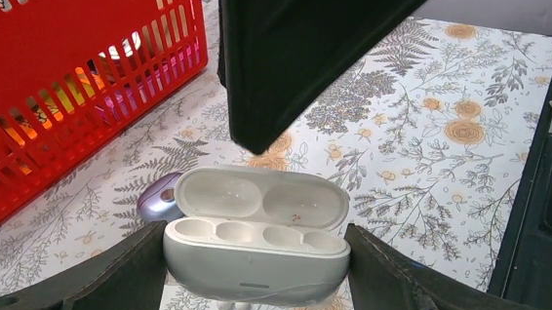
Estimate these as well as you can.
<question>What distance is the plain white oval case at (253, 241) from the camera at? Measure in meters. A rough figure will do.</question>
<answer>0.13 meters</answer>
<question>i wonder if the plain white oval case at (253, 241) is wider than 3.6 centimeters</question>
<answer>Yep</answer>
